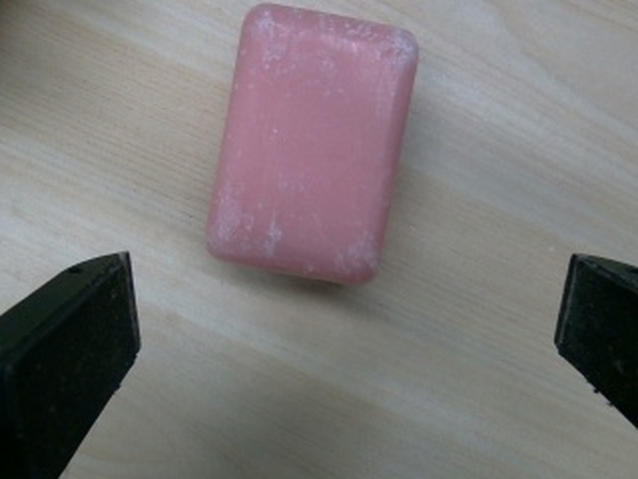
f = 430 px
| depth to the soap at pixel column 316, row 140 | 0.123 metres |
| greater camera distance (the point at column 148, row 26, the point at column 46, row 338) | The point at column 148, row 26 |
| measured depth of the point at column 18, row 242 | 0.152 metres |
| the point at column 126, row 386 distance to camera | 0.156 metres |
